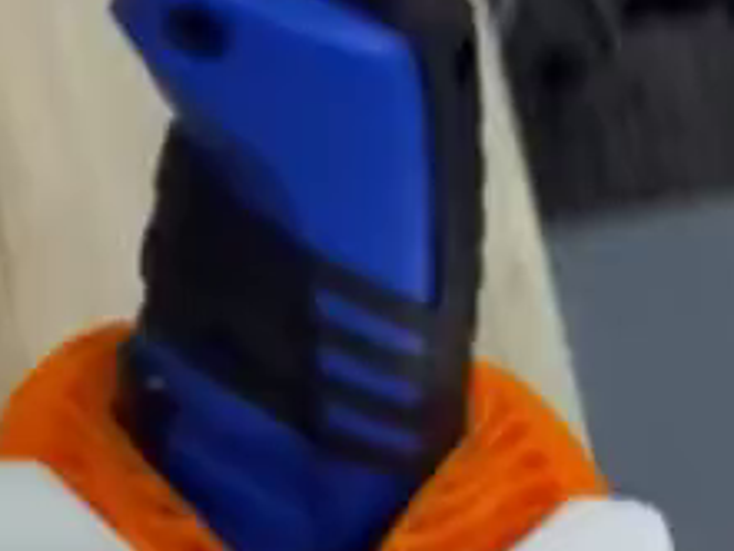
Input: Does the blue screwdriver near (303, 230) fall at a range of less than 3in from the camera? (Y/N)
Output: N
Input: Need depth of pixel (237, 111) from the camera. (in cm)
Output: 16.0cm
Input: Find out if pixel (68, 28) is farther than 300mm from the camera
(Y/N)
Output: Y
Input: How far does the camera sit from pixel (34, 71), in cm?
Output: 38.9cm
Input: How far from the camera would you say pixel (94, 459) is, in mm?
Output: 165mm
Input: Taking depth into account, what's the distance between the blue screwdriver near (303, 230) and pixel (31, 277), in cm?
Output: 23.1cm
